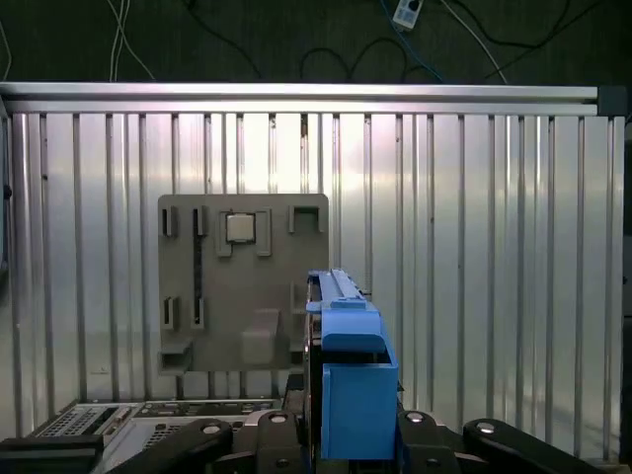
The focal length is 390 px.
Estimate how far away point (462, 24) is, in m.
1.34
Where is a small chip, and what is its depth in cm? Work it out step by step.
Pixel: (238, 227)
Opposite edges: (240, 212), (240, 242)
Size in pixels = 242 - 212 = 30 px
Physical size ≈ 3.6 cm
Depth = focal length · physical size / size in pixels = 390 · 3.6 / 30 = 46.8 cm
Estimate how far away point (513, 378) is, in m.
0.51
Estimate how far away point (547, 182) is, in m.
0.51
